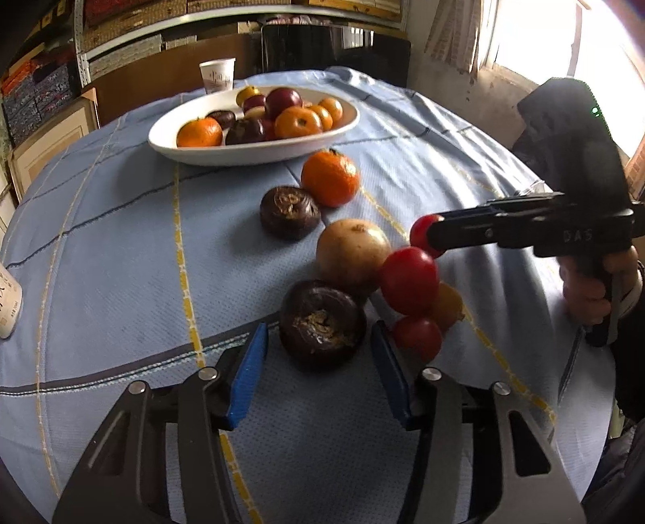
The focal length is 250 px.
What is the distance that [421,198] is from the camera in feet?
0.70

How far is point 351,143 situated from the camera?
0.881ft

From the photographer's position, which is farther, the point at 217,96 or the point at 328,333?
the point at 217,96

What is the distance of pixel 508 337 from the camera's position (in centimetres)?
12.6

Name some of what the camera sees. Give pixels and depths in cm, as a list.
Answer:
- dark wrinkled fruit [323,325]: 11.4 cm
- orange [331,177]: 16.6 cm
- tan round fruit [353,252]: 12.4 cm
- white oval bowl [258,151]: 18.1 cm
- small orange-yellow fruit [450,306]: 11.9 cm
- paper cup [217,75]: 33.4 cm

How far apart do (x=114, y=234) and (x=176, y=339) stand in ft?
0.41

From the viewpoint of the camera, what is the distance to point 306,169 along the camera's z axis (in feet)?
0.57

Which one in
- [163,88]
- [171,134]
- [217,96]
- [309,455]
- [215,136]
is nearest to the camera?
[309,455]

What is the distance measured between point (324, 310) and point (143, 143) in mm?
360

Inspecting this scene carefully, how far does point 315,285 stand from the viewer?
0.407 feet

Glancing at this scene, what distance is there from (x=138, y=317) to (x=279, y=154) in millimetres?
166

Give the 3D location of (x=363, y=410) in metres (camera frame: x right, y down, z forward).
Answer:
(0.021, 0.069, 0.103)

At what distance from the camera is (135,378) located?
10.1 cm

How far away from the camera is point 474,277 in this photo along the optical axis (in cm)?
15.9

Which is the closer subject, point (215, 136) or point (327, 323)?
point (327, 323)

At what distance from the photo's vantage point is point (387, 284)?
4.56 inches

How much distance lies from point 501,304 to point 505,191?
199mm

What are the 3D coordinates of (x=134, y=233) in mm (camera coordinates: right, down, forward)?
(-153, -26, 163)
